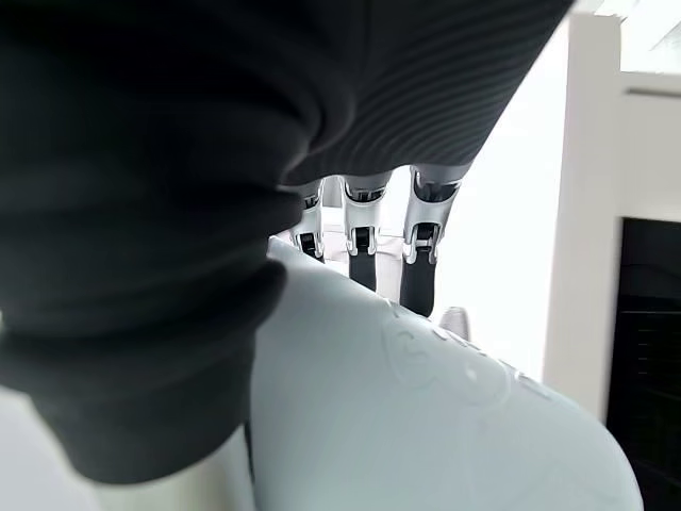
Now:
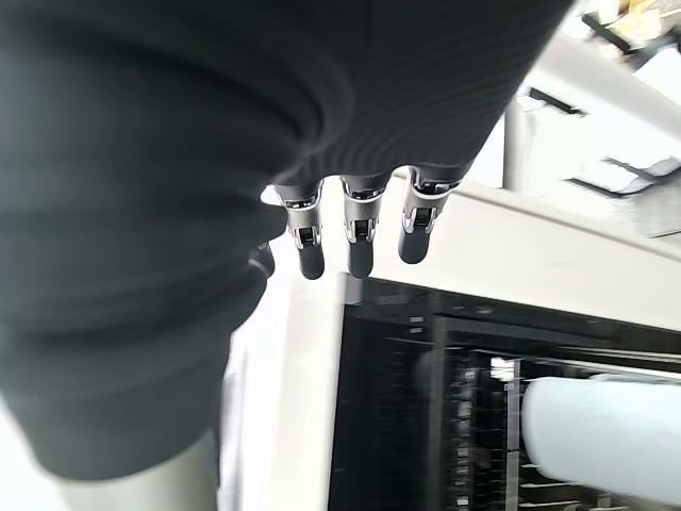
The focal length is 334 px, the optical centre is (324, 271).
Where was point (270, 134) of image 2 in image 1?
on the gripper
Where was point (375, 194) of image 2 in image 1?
on the gripper
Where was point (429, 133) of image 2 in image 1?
on the gripper
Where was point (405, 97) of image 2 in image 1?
on the gripper
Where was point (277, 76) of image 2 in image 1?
on the gripper
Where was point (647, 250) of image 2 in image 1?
out of view
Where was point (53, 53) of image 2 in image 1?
on the gripper
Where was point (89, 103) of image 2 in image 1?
on the gripper
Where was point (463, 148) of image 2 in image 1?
on the gripper
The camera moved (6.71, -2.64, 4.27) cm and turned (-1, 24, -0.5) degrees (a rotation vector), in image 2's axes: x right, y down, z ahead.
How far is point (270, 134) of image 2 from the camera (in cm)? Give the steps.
Same point in image 1: it moves with the camera, so can't triangulate
Estimated depth ≈ 5.4 cm
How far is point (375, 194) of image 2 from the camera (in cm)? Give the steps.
Same point in image 1: it moves with the camera, so can't triangulate
Estimated depth ≈ 15.1 cm
